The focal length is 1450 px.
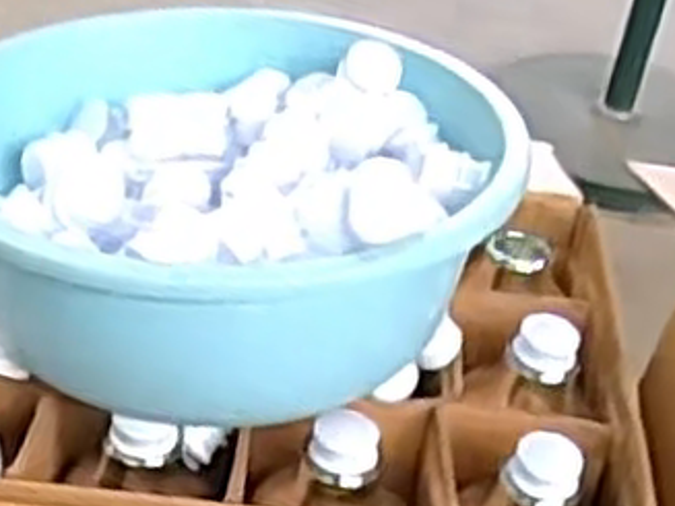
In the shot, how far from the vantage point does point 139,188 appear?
0.880 m

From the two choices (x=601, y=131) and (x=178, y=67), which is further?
(x=601, y=131)

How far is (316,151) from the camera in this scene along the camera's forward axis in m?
0.918

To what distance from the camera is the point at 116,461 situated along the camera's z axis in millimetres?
843

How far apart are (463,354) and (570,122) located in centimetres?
89.8

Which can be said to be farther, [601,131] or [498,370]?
[601,131]

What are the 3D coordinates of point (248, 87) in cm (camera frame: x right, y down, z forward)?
(-5.9, -11.0, 96.7)

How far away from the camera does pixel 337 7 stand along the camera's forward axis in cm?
201.8

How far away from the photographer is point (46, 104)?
3.131ft

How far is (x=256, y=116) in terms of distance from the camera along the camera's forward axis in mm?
944

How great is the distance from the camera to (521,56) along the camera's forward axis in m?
1.901

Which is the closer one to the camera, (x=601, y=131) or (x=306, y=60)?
(x=306, y=60)

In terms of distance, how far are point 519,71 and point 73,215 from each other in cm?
112.3

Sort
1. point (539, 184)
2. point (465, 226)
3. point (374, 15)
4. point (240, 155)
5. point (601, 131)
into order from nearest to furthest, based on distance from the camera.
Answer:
point (465, 226) → point (240, 155) → point (539, 184) → point (601, 131) → point (374, 15)

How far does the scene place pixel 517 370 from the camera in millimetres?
953

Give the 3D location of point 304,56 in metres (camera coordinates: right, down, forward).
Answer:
(-0.023, -0.134, 0.994)

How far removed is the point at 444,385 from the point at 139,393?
212 millimetres

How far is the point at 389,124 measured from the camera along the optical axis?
0.935 meters

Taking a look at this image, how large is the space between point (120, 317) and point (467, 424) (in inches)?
9.24

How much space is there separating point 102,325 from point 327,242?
14.0cm

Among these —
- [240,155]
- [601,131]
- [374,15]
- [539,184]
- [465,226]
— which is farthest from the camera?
[374,15]

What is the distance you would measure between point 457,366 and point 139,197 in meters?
0.235

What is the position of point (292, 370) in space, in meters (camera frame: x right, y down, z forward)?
(-0.026, 0.068, 0.843)
